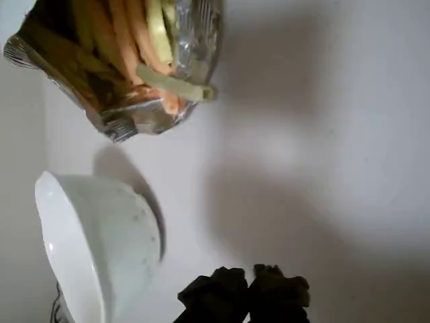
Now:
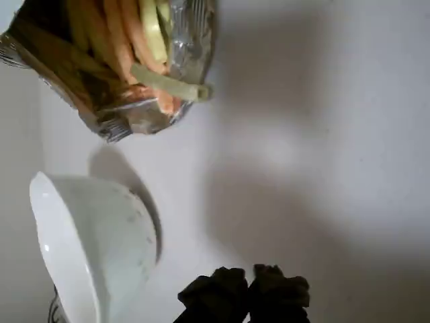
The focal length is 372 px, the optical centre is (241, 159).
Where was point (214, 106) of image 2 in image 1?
[218, 106]
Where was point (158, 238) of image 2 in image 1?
[162, 237]
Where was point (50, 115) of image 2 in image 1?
[55, 114]
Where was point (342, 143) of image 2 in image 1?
[344, 144]
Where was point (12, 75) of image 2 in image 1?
[17, 74]
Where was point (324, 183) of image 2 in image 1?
[326, 183]
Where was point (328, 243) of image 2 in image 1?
[329, 243]
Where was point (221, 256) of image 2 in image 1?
[222, 256]
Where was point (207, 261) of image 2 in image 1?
[210, 260]
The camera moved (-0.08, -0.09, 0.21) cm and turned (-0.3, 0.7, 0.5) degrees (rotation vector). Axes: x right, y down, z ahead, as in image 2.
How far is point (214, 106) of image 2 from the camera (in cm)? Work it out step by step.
Match in image 1: (218, 106)
Lens distortion: small
With the camera's turn undone = (218, 106) rotated by (0.3, -0.7, -0.5) degrees = (213, 104)
Shift in y = 104 - 106 = -2 px, too small to triangulate
Estimated depth: about 17.6 cm
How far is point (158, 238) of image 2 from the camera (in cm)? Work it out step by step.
Match in image 1: (162, 237)
Lens distortion: small
With the camera's turn undone = (162, 237) rotated by (0.3, -0.7, -0.5) degrees = (158, 236)
Shift in y = 236 - 238 = -2 px, too small to triangulate
Estimated depth: about 24.9 cm
